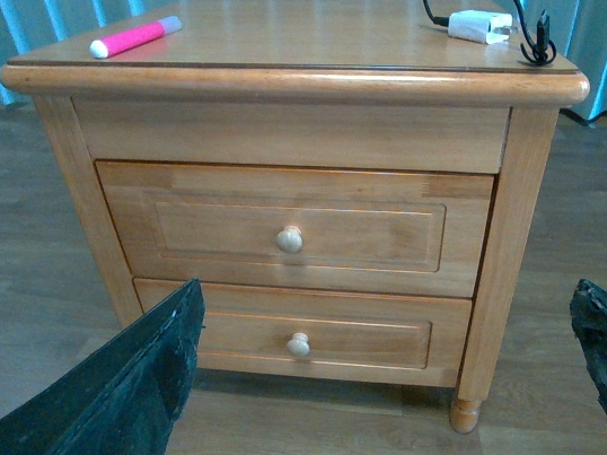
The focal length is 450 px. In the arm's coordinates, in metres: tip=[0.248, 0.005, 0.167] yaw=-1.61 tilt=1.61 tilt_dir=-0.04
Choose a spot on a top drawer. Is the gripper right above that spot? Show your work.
Top drawer: pixel (298, 230)
Spot straight below the gripper: below the image
Error right in the image: about -0.057 m
Error up in the image: about 0.286 m
Image right, in the arm's axes = (cos(yaw), sin(yaw)) = (cos(-1.61), sin(-1.61)) = (-0.039, -0.999)
Image up, in the arm's axes = (-sin(yaw), cos(yaw)) = (0.999, -0.039)
Move = error right * image right + error up * image up = -0.057 * (-0.039, -0.999) + 0.286 * (0.999, -0.039) = (0.288, 0.046) m
Goal = tip + move = (0.248, 0.005) + (0.288, 0.046) = (0.536, 0.051) m
Distance to move = sqrt(0.288^2 + 0.046^2) = 0.292 m
Lined up (within 0.02 m)? 0.292 >= 0.02, so no
